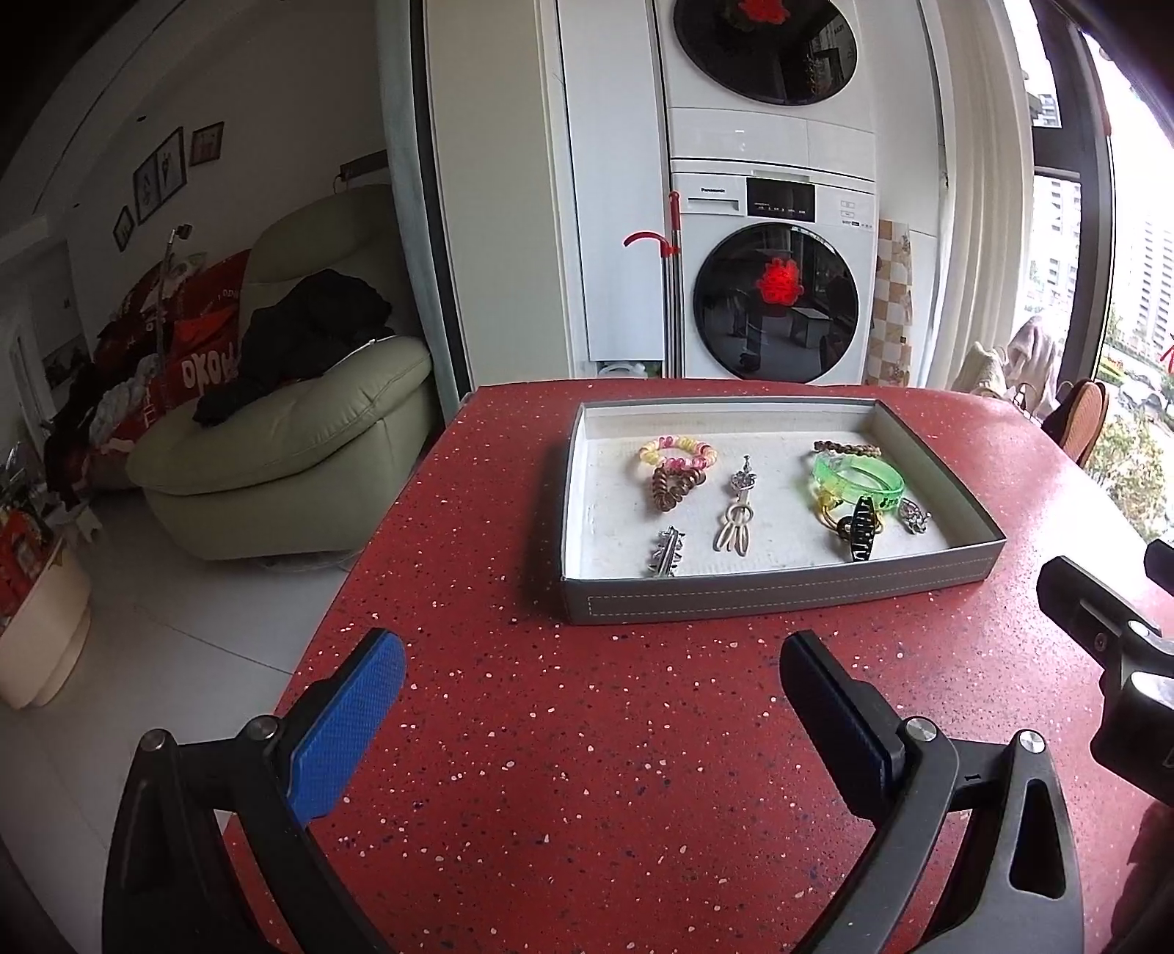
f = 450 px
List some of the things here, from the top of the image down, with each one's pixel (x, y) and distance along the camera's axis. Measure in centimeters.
1. white washing machine: [778, 266], 104.9 cm
2. black jacket: [329, 314], 99.4 cm
3. yellow pink bead bracelet: [704, 456], 35.2 cm
4. green leather armchair: [317, 464], 84.5 cm
5. green bracelet: [847, 478], 31.1 cm
6. brown spiral hair tie: [668, 487], 31.4 cm
7. silver keychain: [913, 518], 27.0 cm
8. silver keychain: [734, 534], 28.4 cm
9. silver keychain: [666, 557], 26.6 cm
10. gray shallow box: [623, 560], 27.9 cm

